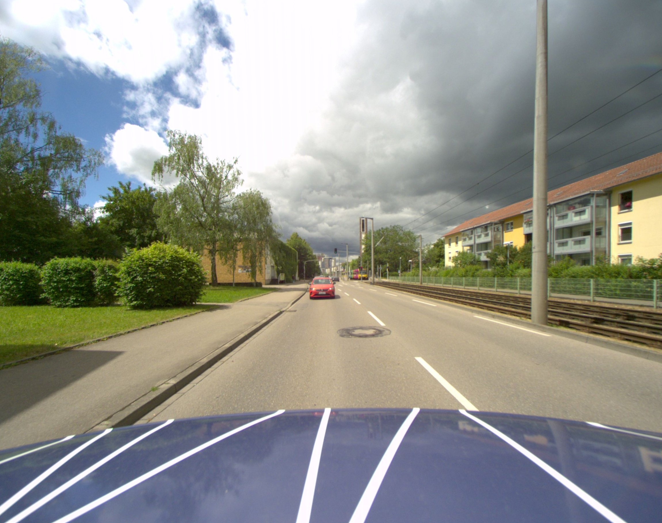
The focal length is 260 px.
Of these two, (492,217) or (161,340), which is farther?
(492,217)

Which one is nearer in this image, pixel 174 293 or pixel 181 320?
pixel 181 320

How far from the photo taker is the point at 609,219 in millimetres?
23273

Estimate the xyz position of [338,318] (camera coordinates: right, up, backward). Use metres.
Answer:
(0.27, -2.21, -10.02)

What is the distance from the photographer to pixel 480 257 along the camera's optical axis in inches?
1410

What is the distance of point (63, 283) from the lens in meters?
10.7

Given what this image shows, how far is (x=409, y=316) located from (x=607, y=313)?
8.40 meters

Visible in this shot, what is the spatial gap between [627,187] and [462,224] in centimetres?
2861

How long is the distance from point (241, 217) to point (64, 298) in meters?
14.3

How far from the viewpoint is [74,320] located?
26.9 feet

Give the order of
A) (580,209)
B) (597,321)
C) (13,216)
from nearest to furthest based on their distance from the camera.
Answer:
(597,321) < (13,216) < (580,209)

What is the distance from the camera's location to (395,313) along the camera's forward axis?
10438 mm

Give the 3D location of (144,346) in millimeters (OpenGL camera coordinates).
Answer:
(-4254, -1944, -5810)

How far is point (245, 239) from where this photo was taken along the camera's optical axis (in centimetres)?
2375

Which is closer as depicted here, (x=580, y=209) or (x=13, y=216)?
(x=13, y=216)

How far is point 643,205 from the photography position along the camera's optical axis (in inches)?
828

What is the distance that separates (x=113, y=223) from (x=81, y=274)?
1942 cm

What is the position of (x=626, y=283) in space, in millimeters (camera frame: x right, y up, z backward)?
(14973, -1155, -13431)

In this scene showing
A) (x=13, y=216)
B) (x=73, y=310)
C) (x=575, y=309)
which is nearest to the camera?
(x=73, y=310)

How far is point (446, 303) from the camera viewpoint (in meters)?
13.7

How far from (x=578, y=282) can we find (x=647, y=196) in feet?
39.8

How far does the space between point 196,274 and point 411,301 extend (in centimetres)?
1094

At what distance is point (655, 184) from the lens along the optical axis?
2040 cm
